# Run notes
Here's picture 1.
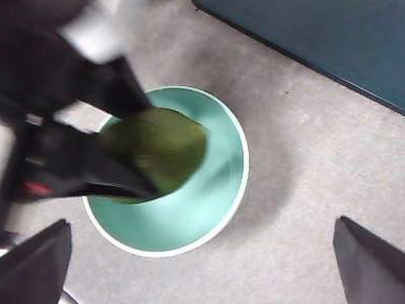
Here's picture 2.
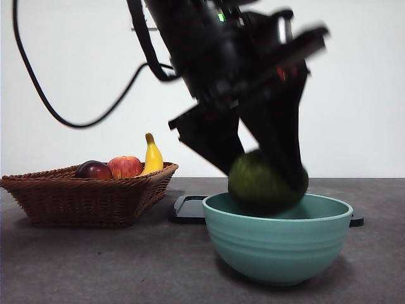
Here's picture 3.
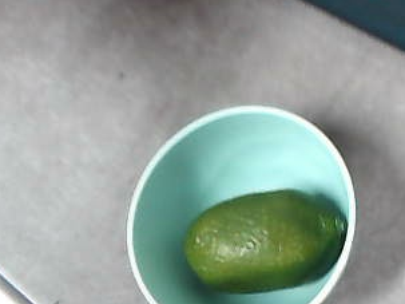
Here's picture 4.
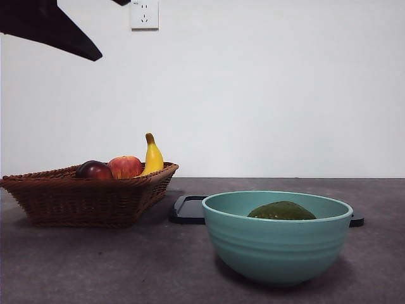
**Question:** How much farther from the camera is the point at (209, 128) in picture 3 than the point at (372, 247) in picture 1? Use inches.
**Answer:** 8.8

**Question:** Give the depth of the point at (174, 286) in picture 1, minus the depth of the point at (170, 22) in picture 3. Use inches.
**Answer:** -3.1

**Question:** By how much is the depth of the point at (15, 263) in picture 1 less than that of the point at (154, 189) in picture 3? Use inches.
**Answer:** 9.0

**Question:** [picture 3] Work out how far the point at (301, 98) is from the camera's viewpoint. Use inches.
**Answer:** 14.4

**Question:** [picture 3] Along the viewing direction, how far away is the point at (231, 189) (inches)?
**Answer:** 13.9

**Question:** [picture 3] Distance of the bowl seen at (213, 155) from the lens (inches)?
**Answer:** 13.4

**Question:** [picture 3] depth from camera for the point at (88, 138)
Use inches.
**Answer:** 16.5

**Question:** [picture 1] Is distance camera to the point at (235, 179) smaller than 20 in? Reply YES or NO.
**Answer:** YES

